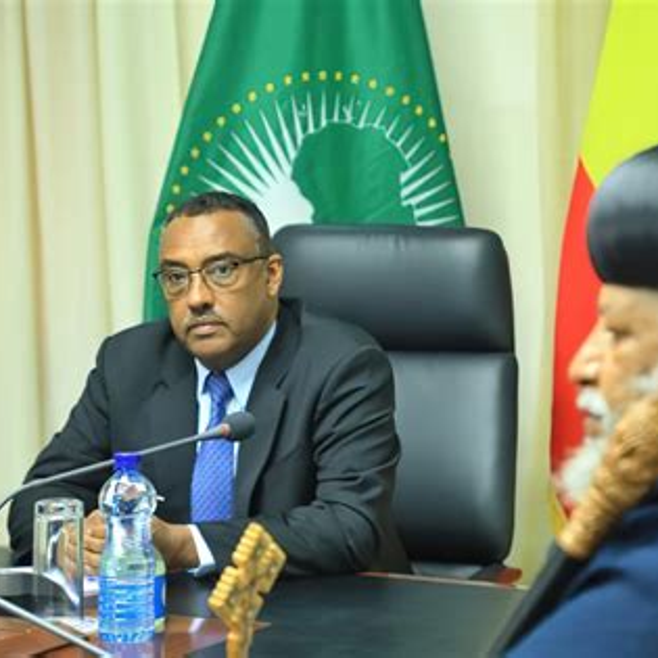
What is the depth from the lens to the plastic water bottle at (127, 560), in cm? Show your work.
Opposite edges: (128, 453), (127, 645)
True size parallel to the image plane ≈ 28.1 cm
Size in the image = √((128 − 127)² + (645 − 453)²) = 192 px
Focal length ≈ 1350 px
Distance from the camera = focal length × true size ÷ size in the image = 1350 × 28.1 ÷ 192 = 197.6 cm
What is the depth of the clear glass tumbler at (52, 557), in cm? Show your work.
Opposite edges: (57, 497), (57, 616)
True size parallel to the image plane ≈ 18.6 cm
Size in the image = 616 − 497 = 119 px
Distance from the camera = focal length × true size ÷ size in the image = 1350 × 18.6 ÷ 119 = 211.0 cm
